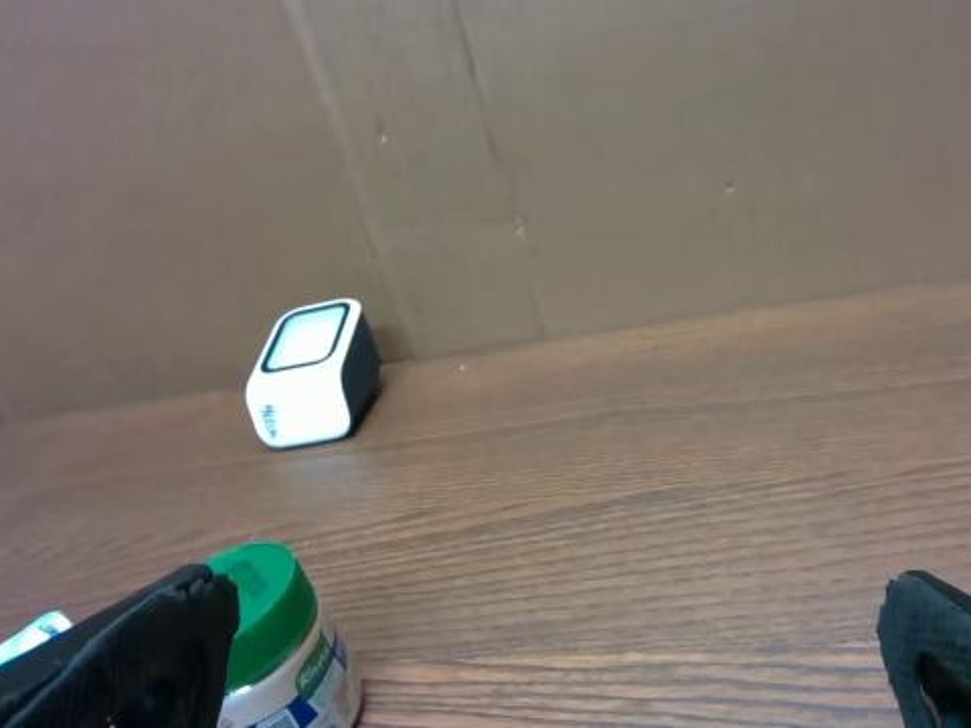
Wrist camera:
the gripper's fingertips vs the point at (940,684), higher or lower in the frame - higher
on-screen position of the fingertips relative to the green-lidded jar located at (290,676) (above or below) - above
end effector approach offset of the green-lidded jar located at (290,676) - 11.4 centimetres
